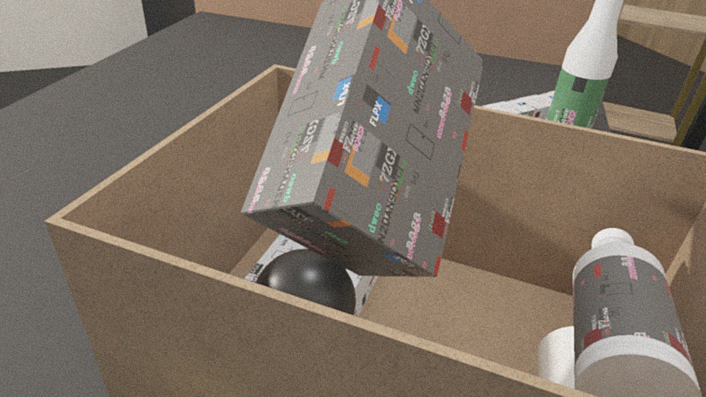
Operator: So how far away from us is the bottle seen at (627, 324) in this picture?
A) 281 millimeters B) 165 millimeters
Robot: A
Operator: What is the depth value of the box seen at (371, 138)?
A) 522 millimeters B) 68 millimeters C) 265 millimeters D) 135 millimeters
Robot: C
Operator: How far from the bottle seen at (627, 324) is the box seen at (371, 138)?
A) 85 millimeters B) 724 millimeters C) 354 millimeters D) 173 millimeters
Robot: D
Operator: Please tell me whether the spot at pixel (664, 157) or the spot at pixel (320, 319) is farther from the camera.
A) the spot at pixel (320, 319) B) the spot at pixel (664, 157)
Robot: B
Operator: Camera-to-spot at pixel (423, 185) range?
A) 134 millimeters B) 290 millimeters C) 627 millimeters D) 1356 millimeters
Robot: B
